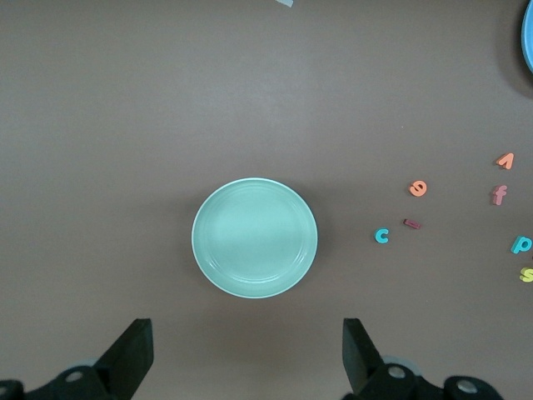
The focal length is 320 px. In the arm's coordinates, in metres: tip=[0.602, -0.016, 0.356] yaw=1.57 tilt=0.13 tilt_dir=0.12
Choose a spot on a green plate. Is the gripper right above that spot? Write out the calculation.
Green plate: pixel (254, 237)
Going straight down, the gripper lands at: (258, 193)
Offset right in the picture ~ -0.009 m
Offset up in the picture ~ -0.073 m
Picture right, in the arm's axes = (cos(yaw), sin(yaw)) = (cos(1.57), sin(1.57)) = (0.001, 1.000)
Picture up, in the arm's axes = (-sin(yaw), cos(yaw)) = (-1.000, 0.001)
Move = offset right * picture right + offset up * picture up = -0.009 * (0.001, 1.000) + (-0.073) * (-1.000, 0.001) = (0.073, -0.009) m
Target = tip + move = (0.602, -0.016) + (0.073, -0.009) = (0.675, -0.025) m
Length of the move = sqrt(0.073**2 + (-0.009)**2) = 0.074 m
Lined up (within 0.02 m)? 0.074 >= 0.02, so no
